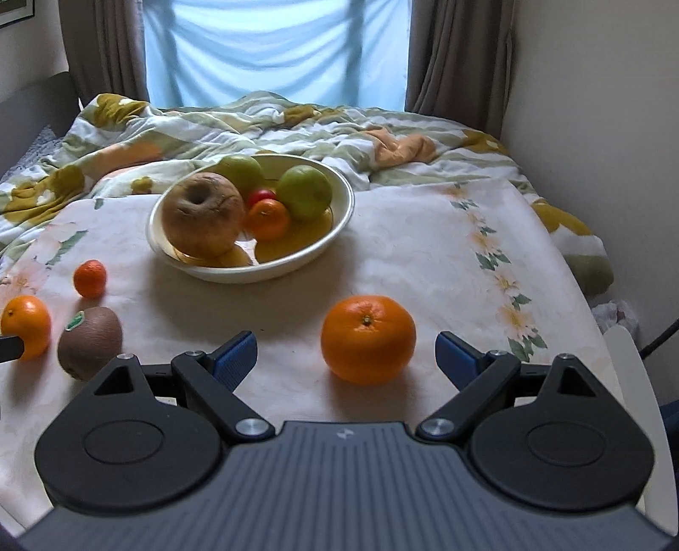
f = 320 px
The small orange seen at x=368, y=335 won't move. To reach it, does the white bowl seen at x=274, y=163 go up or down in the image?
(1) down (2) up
(1) down
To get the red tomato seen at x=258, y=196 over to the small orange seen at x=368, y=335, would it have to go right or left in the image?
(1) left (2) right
(2) right
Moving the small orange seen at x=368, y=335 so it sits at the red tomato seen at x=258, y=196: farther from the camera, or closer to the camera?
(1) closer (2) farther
(2) farther
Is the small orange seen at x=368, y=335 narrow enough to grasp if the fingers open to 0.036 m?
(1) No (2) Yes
(1) No
